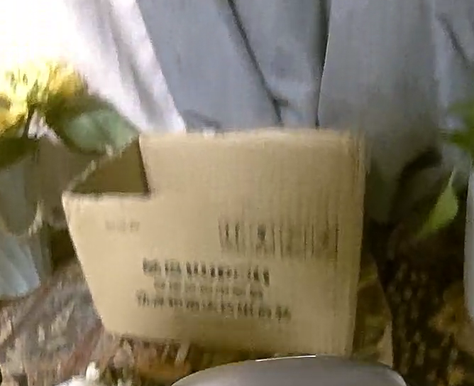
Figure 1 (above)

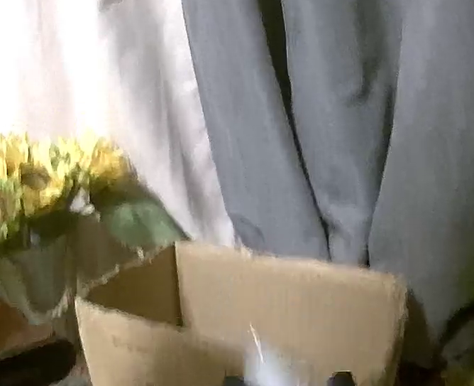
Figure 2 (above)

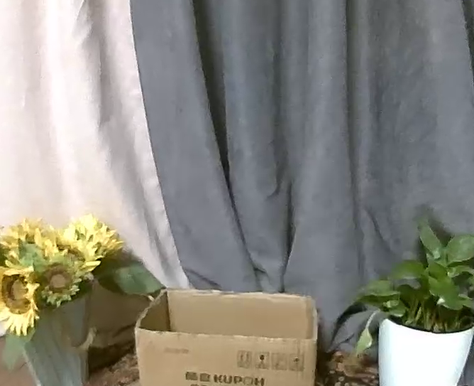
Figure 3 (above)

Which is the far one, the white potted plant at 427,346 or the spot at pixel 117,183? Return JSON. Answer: {"result": "spot at pixel 117,183"}
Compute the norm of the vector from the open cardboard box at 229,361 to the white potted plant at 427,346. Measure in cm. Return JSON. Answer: {"result_cm": 25.2}
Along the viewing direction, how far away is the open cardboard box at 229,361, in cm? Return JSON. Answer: {"result_cm": 50.6}
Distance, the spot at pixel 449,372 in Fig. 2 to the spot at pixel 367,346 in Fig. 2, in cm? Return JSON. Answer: {"result_cm": 12.3}
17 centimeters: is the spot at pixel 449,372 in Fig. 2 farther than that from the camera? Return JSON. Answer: {"result": true}
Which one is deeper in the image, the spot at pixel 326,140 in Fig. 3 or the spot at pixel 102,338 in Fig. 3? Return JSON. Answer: {"result": "spot at pixel 102,338 in Fig. 3"}
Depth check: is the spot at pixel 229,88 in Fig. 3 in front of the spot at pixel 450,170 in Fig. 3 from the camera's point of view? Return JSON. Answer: {"result": false}
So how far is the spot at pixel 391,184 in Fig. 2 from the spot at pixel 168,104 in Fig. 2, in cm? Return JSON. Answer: {"result_cm": 28.5}
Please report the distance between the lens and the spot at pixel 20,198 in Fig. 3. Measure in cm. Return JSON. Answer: {"result_cm": 71.1}
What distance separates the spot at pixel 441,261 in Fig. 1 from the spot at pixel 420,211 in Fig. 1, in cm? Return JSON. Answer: {"result_cm": 6.9}
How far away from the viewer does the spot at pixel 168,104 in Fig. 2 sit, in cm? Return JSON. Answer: {"result_cm": 51.5}
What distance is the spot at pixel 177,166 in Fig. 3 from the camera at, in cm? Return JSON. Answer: {"result_cm": 67.9}
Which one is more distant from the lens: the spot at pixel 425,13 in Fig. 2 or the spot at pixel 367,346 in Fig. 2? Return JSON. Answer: {"result": "spot at pixel 367,346 in Fig. 2"}
